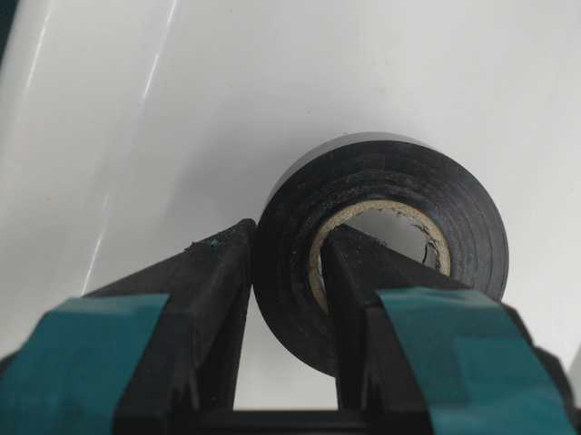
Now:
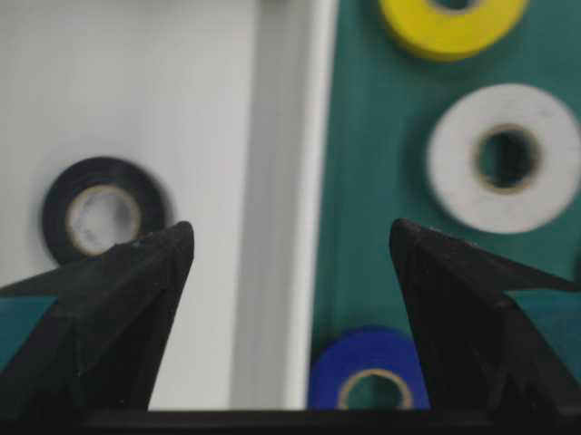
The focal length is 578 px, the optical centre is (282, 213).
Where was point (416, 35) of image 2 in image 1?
out of view
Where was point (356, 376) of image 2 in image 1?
out of view
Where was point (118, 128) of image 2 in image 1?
[456, 82]
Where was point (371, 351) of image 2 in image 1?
out of view
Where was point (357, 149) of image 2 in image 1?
out of view
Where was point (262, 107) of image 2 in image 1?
out of view
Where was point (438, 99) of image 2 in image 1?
out of view
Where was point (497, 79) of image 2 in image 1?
out of view
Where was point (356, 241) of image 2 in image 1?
out of view
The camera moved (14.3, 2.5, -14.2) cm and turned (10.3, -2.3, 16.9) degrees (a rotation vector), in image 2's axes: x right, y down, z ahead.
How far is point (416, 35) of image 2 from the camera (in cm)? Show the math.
Match in image 1: out of view, so can't triangulate
Depth ≈ 29.9 cm
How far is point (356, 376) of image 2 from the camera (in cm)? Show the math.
Match in image 1: out of view, so can't triangulate
Depth ≈ 29.9 cm
